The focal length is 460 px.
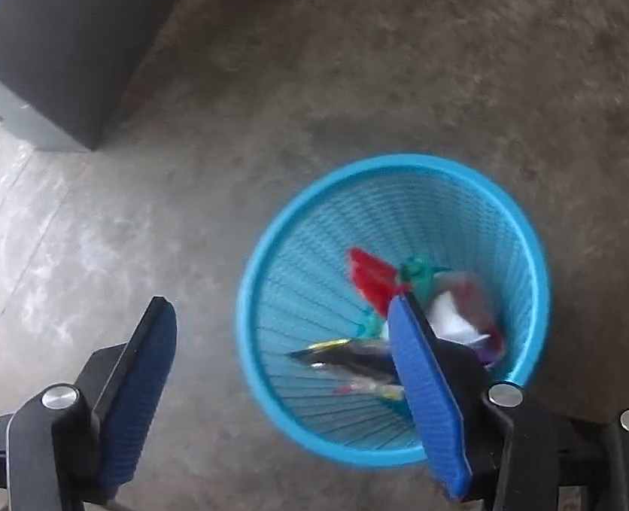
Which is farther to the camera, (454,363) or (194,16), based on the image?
(194,16)

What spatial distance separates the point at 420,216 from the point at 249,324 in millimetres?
190

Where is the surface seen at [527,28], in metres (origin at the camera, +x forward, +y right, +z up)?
(0.601, 0.338, 0.337)

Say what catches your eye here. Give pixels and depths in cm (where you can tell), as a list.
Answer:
- white tissue [449,320]
- blue mesh waste basket [325,196]
- red wrapper [374,275]: 46.3 cm

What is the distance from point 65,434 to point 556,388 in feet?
1.640

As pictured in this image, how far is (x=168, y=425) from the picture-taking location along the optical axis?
2.064ft

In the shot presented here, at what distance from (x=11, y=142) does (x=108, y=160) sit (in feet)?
2.043

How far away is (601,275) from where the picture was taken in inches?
18.08

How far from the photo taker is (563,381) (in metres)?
0.442

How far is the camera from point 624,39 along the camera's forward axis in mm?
521

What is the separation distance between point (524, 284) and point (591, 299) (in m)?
0.197

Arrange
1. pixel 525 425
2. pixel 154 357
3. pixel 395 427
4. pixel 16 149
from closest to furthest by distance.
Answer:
1. pixel 525 425
2. pixel 154 357
3. pixel 395 427
4. pixel 16 149

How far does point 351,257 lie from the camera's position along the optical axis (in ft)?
1.542

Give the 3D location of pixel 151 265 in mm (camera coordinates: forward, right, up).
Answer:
(753, -275, -21)

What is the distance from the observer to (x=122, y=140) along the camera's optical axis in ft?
3.032

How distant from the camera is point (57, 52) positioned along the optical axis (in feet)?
2.671

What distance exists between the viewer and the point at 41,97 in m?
0.812

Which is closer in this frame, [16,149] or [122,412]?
[122,412]
